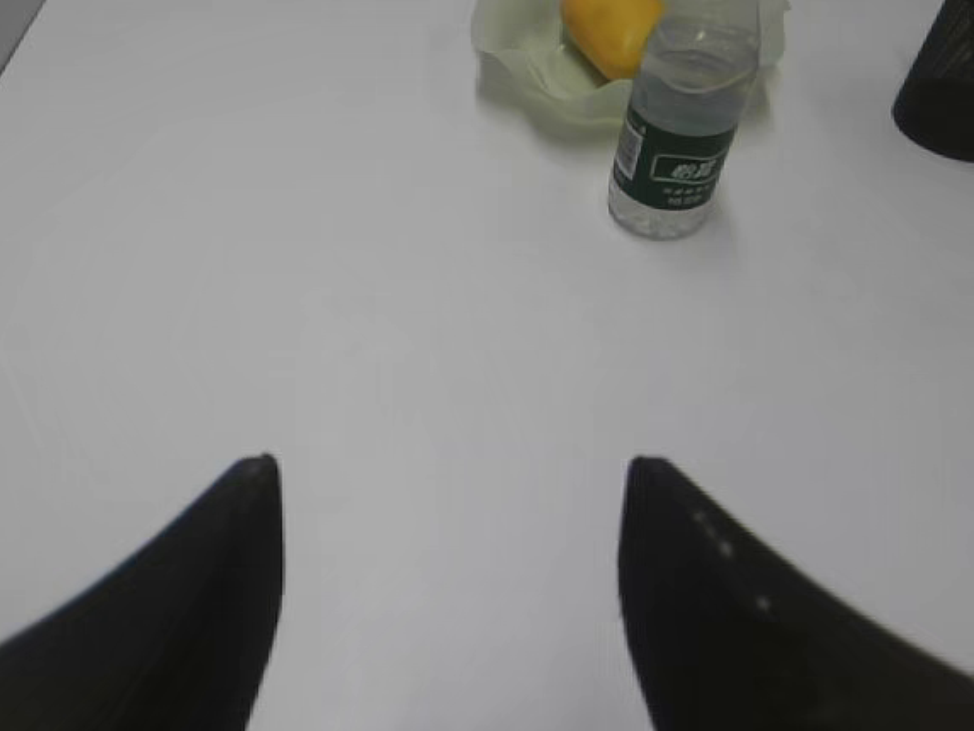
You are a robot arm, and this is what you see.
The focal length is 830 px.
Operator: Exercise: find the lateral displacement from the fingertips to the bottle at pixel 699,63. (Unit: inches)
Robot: 4.9in right
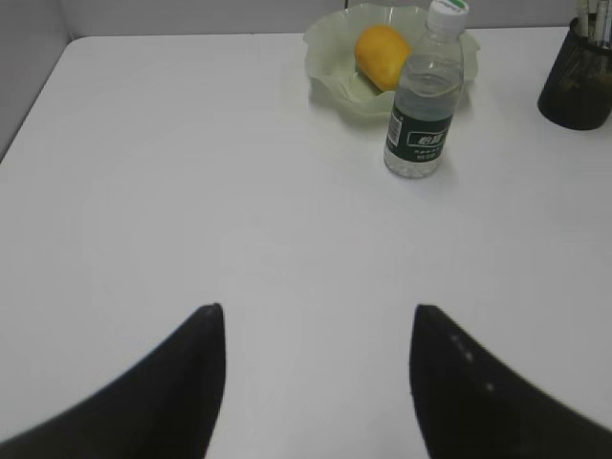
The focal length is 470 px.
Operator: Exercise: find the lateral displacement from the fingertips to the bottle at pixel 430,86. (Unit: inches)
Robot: 4.1in right
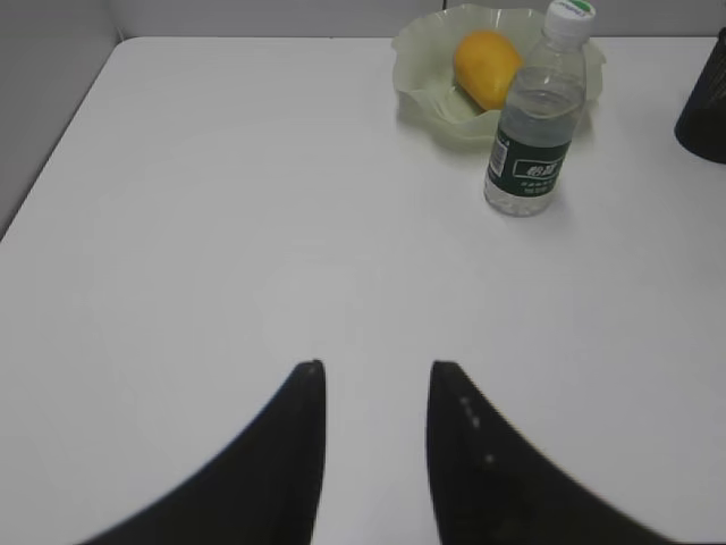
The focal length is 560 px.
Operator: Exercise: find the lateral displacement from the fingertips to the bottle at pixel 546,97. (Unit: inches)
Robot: 4.9in right
